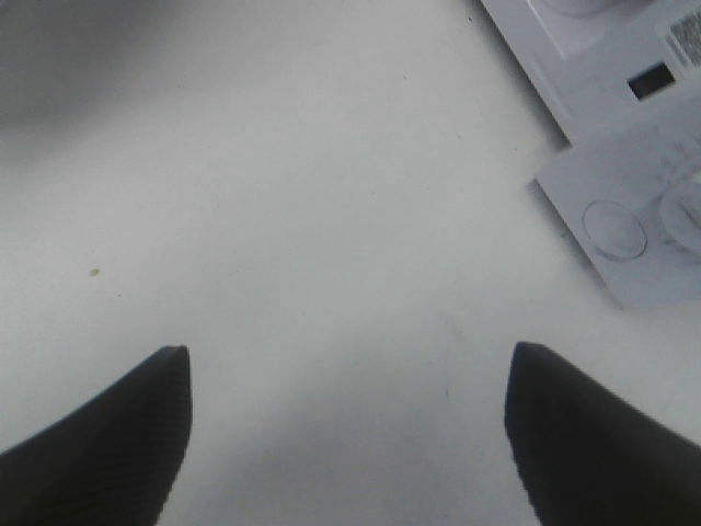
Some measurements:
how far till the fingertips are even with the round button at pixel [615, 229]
17.1cm

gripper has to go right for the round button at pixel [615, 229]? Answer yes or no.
yes

